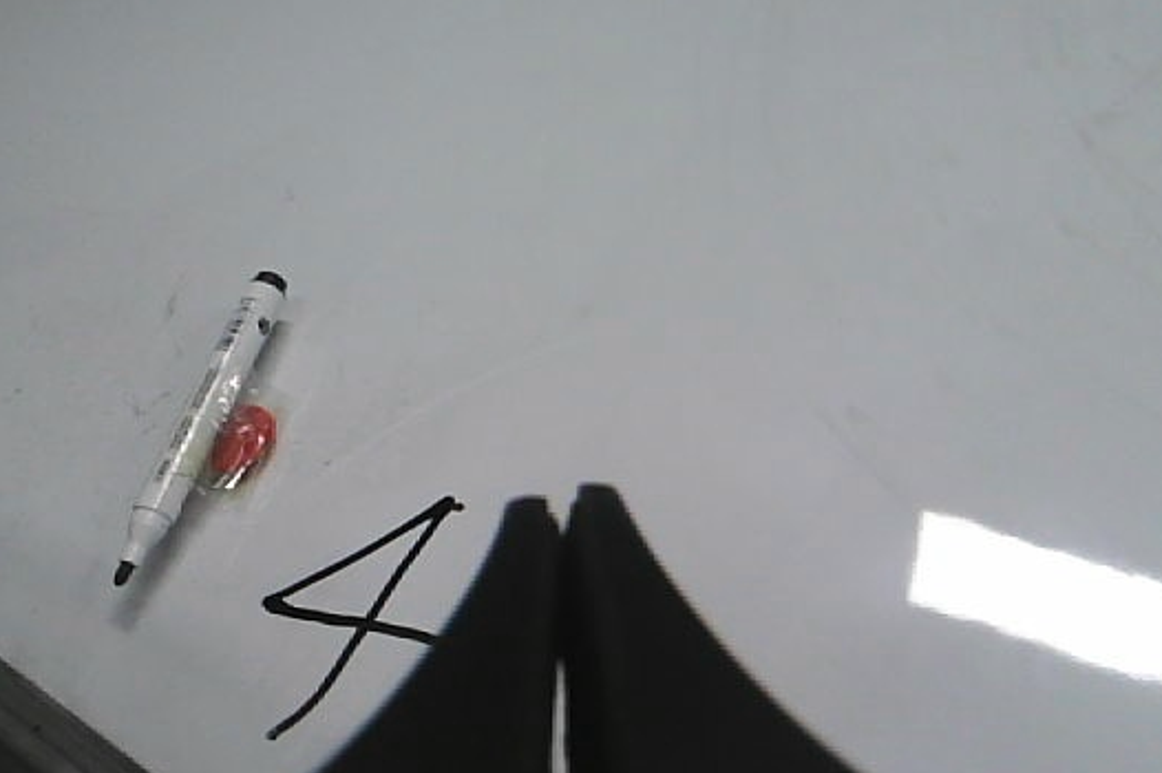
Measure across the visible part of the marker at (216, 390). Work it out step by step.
Physical size ~ 12.4 cm
Opposite edges: (117, 585), (277, 274)
Apparent size = sqrt((277 - 117)**2 + (585 - 274)**2) = 350 px
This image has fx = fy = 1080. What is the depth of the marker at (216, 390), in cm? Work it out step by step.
Distance from the camera = focal length * physical size / apparent size = 1080 * 12.4 / 350 = 38.3 cm
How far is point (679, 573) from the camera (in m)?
0.313
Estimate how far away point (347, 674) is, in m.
0.322
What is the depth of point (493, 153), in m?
0.458
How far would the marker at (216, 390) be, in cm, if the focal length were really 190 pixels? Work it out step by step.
Distance from the camera = focal length * physical size / apparent size = 190 * 12.4 / 350 = 6.7 cm
